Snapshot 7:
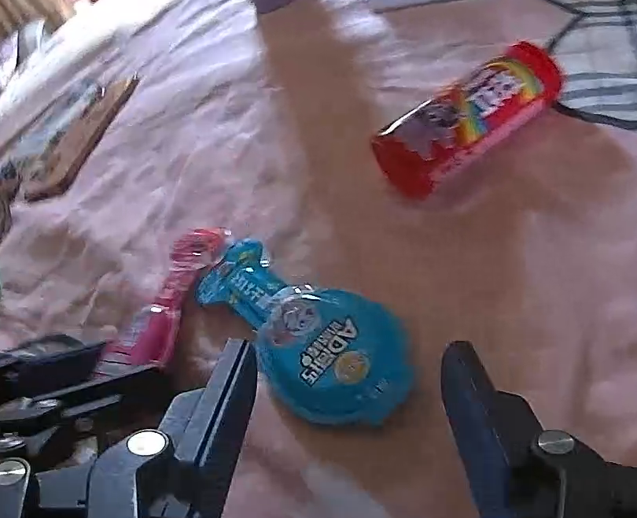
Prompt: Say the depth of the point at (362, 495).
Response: Estimated at 130mm.

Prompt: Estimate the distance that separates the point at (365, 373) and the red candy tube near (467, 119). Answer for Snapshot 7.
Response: It comes to 107mm.

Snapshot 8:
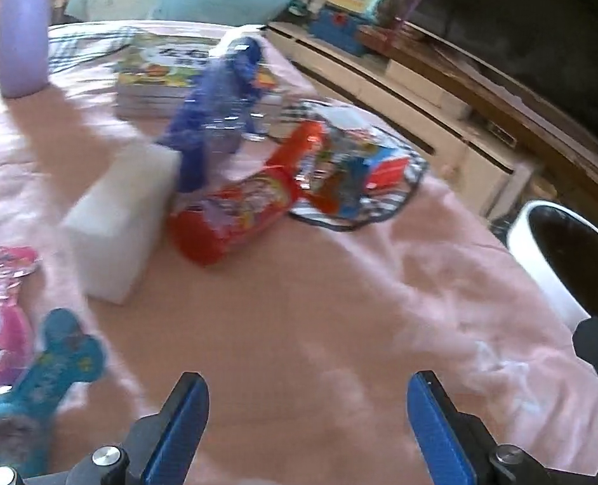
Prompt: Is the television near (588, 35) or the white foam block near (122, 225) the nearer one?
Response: The white foam block is in front.

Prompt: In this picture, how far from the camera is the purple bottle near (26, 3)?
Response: I'd say 268mm.

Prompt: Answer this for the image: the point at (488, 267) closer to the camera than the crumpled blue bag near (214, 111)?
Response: No

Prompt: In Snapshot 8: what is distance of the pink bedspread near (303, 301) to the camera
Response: I'd estimate 227mm.

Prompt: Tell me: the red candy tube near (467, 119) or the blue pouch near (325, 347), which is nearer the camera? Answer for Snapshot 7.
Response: The blue pouch sits closer.

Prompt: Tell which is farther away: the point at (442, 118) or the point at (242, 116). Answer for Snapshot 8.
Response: The farther one is the point at (442, 118).

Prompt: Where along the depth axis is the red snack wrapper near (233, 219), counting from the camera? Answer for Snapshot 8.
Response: 238mm from the camera.

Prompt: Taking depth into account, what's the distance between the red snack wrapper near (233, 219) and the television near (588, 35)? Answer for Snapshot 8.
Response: My estimate is 1242mm.

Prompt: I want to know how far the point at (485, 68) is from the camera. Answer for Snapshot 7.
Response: I'd estimate 188mm.

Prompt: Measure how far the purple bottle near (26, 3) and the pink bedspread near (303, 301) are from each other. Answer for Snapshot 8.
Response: Somewhere around 398mm.

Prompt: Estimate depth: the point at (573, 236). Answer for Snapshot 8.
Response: That's 365mm.

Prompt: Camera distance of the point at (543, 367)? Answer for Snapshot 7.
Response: About 129mm from the camera.

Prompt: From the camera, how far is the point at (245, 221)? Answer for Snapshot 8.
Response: About 242mm from the camera.

